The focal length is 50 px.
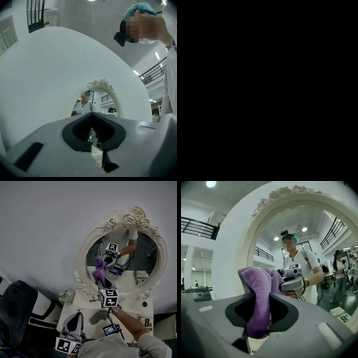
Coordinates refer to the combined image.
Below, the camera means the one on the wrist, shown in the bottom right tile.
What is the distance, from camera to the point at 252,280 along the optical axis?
10.3cm

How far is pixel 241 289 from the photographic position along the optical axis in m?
0.18

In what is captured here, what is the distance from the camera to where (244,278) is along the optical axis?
0.10m

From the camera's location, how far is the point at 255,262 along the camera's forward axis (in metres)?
3.80

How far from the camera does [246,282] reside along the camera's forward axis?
10.3 centimetres

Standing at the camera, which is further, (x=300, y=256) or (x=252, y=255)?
(x=300, y=256)

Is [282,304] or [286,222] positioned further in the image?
[286,222]

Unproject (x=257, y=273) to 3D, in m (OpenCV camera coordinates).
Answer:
(-0.025, 0.009, 0.108)

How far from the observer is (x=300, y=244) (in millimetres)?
5289

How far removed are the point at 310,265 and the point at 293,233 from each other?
5.69 meters

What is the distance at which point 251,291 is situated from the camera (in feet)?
0.33

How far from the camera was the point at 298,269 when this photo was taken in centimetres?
21.5

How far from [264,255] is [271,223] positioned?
280.8 centimetres

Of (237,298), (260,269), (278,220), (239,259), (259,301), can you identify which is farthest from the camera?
(278,220)

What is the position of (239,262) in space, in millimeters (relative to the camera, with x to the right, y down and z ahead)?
(-119, -27, 186)

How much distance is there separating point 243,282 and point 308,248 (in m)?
6.91

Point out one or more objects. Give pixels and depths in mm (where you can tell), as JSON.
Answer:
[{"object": "cloth", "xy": [256, 295], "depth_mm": 95}, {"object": "mirror", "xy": [319, 232]}]

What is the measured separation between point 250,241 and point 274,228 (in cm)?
499.7
